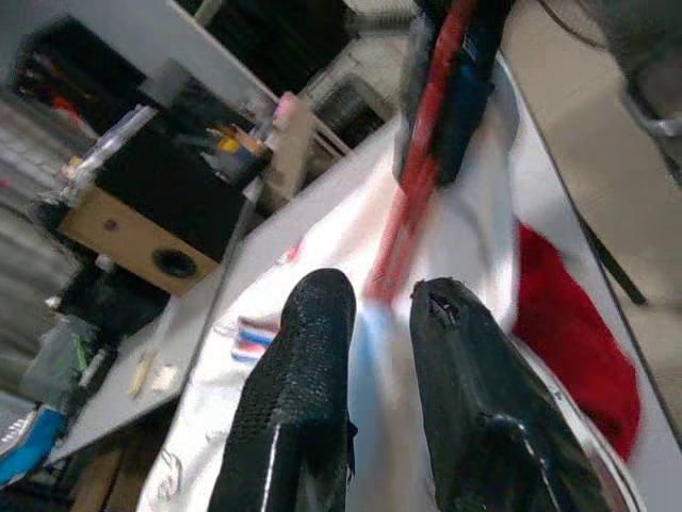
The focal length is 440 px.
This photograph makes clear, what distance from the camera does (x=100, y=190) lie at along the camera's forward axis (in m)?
0.92

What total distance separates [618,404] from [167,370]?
2.801 feet

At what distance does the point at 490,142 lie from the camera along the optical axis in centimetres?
23.0

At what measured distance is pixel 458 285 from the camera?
3.47 inches

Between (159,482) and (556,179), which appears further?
(556,179)

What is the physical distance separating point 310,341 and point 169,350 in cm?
102.0

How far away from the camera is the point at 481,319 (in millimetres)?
75

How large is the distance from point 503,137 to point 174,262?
100.4cm

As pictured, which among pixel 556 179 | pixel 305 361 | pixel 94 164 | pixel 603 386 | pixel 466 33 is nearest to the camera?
pixel 305 361

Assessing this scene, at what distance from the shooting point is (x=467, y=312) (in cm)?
7.7

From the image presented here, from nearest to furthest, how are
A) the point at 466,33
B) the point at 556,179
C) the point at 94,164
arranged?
the point at 466,33 < the point at 556,179 < the point at 94,164

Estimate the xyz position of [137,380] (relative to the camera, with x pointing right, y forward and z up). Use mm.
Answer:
(-475, 989, -285)

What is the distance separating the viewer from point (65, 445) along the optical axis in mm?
1200

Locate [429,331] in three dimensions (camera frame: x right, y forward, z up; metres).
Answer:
(0.016, 0.080, -0.014)

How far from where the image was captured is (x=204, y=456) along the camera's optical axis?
310 millimetres

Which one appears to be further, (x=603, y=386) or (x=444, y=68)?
(x=603, y=386)

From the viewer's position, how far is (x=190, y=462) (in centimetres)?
31.2

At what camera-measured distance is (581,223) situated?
1.350ft

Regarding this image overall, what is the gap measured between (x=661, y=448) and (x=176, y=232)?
3.168ft

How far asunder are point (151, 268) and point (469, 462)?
1.17 meters

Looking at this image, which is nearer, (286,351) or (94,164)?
(286,351)

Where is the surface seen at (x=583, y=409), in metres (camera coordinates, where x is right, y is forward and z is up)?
(0.158, 0.283, -0.101)

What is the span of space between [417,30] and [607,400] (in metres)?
0.26
